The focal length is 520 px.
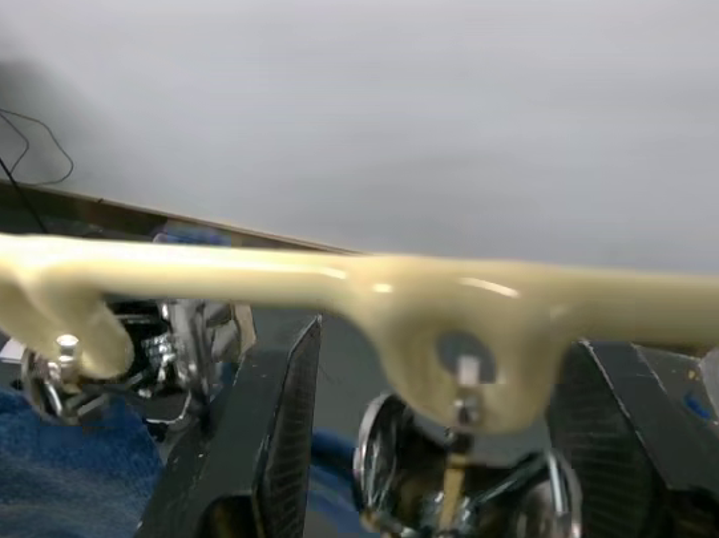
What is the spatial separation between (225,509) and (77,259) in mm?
34

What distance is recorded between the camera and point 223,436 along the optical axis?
0.066 metres

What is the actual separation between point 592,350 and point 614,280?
14 mm

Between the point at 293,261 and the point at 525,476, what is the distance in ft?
0.156

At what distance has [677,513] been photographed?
5.9 centimetres

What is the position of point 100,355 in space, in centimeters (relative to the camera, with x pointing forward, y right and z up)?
(7.2, -3.5, -1.2)

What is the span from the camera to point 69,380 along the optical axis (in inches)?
3.10

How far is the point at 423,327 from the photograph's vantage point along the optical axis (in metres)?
0.064

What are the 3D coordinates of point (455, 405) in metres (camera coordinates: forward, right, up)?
(0.074, 0.014, -0.020)

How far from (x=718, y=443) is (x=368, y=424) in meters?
0.051

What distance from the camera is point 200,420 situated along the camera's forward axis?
6.8 centimetres

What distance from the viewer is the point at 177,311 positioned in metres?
0.075

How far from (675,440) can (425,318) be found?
0.035m

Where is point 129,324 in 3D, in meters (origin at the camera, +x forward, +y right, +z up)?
(0.075, -0.033, -0.008)

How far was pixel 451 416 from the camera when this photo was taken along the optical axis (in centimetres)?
7.4

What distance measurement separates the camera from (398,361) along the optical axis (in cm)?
6.9

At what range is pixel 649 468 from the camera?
0.201 feet
